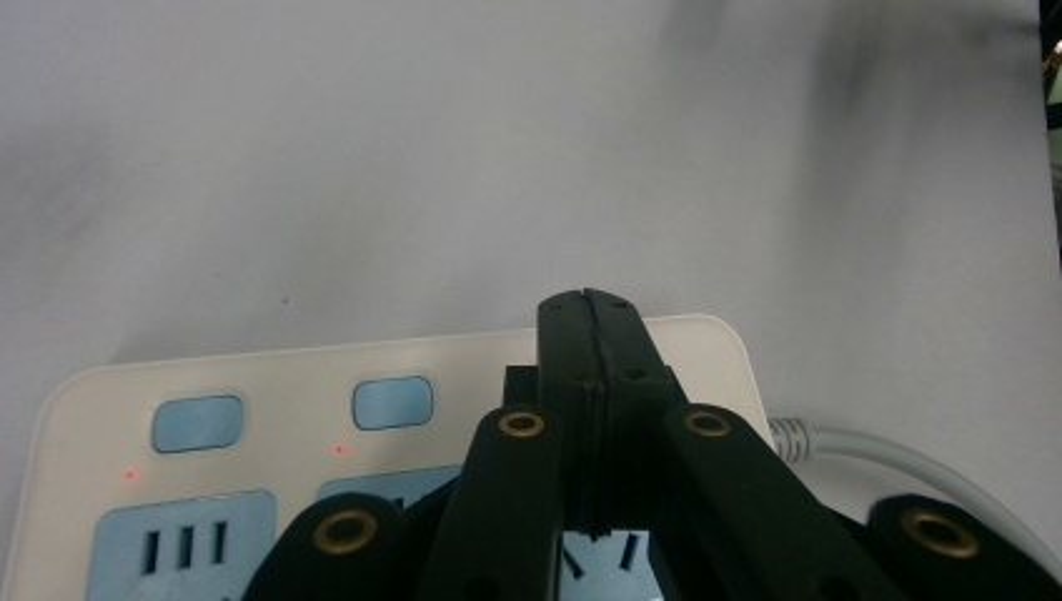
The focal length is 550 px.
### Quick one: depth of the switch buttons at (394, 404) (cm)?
about 13 centimetres

